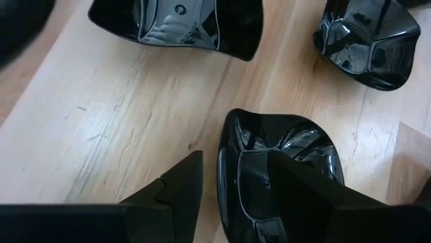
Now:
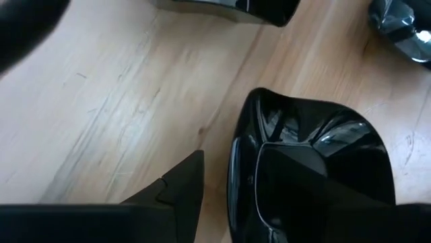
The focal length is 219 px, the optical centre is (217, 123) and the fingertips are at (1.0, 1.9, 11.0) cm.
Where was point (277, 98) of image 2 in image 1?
[249, 115]
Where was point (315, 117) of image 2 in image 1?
[279, 129]
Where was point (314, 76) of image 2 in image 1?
[277, 92]
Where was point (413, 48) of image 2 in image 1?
[348, 62]
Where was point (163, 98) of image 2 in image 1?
[155, 121]
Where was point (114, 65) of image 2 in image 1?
[109, 97]
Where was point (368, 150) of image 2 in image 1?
[319, 151]
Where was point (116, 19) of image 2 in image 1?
[106, 56]
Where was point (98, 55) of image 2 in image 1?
[94, 89]
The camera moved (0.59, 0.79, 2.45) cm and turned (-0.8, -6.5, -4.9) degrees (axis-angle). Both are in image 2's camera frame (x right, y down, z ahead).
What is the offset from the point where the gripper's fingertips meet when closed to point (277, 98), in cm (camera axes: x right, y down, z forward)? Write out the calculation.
In image 1: (249, 115)
Lens distortion: small
Without the rotation = (249, 115) rotated by (0.8, 6.5, 4.9) degrees = (276, 116)
Shift in y = 116 - 98 = 18 px
Pixels from centre = 116 - 123 = -7 px
Depth = (focal length * move down - pixels from centre * move ahead) / shift = (219 * 0.79 - (-7) * 2.45) / 18 = (173.01 - (-17.15)) / 18 = 190.16 / 18 = 10.6 cm
Right of the camera = (x - centre x) * depth / focal length = (277 - 217) * 10.6 / 219 = 2.9 cm
Down from the camera = (y - centre y) * depth / focal length = (98 - 123) * 10.6 / 219 = -1.2 cm
Offset = (right, down, depth) - fingertips = (2.9, -1.2, 10.6) - (1.0, 1.9, 11.0) = (1.9, -3.1, -0.4) cm
Between the fingers? no
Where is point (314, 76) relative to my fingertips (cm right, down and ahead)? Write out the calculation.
In image 1: (277, 92)
Lens distortion: small
Without the rotation = (277, 92) rotated by (0.8, 6.5, 4.9) degrees = (308, 94)
Shift in y = 94 - 76 = 18 px
Pixels from centre = 94 - 123 = -29 px
Depth = (focal length * move down - pixels from centre * move ahead) / shift = (219 * 0.79 - (-29) * 2.45) / 18 = (173.01 - (-71.05)) / 18 = 244.06 / 18 = 13.6 cm
Right of the camera = (x - centre x) * depth / focal length = (314 - 217) * 13.6 / 219 = 6.0 cm
Down from the camera = (y - centre y) * depth / focal length = (76 - 123) * 13.6 / 219 = -2.9 cm
Offset = (right, down, depth) - fingertips = (6.0, -2.9, 13.6) - (1.0, 1.9, 11.0) = (5.0, -4.8, 2.6) cm
Between the fingers? no
